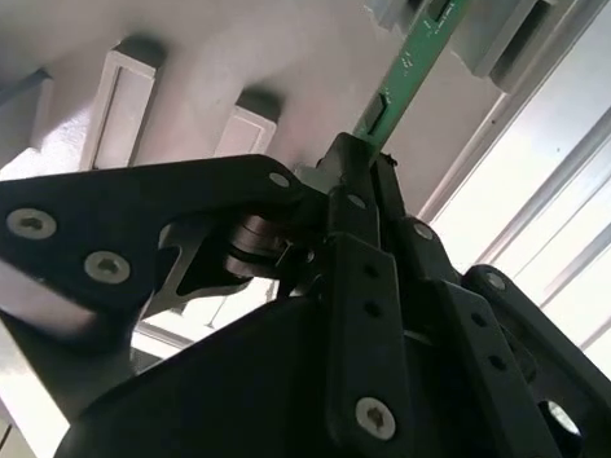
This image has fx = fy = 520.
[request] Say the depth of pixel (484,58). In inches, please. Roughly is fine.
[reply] Roughly 6 inches from the viewpoint.
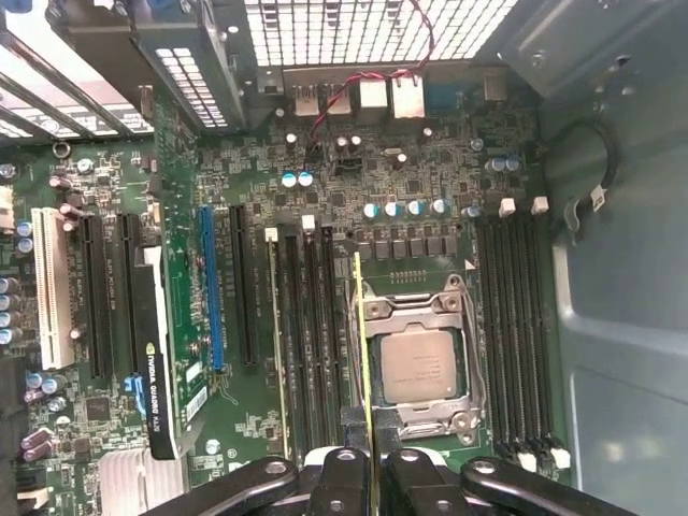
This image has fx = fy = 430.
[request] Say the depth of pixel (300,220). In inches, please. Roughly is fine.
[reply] Roughly 10 inches from the viewpoint.
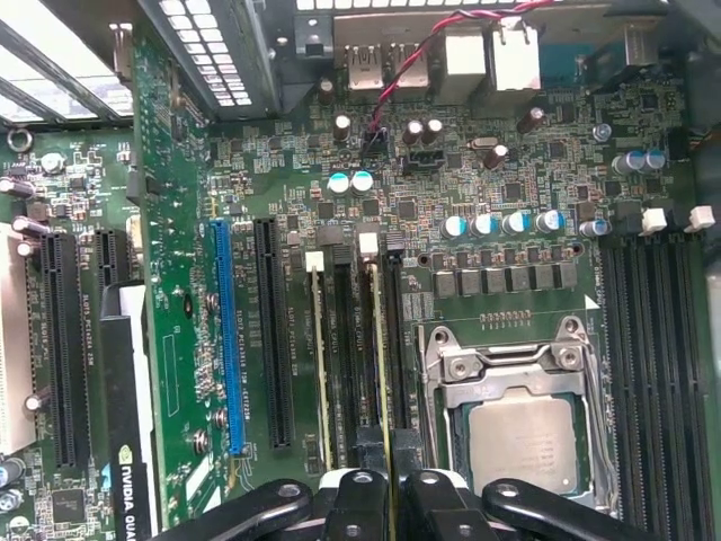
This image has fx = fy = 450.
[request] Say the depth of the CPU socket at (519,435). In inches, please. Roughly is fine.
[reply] Roughly 7 inches from the viewpoint.
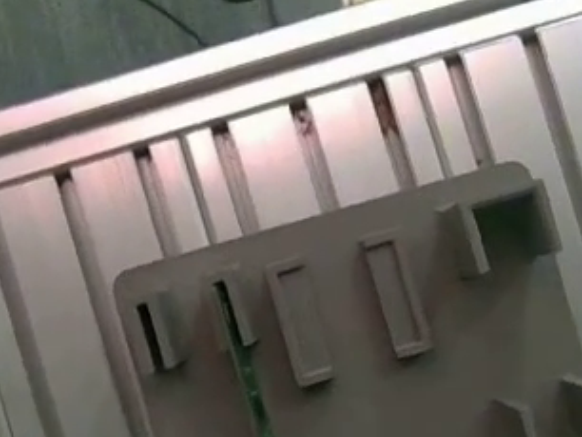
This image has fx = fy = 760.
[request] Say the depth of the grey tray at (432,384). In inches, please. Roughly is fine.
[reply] Roughly 14 inches from the viewpoint.
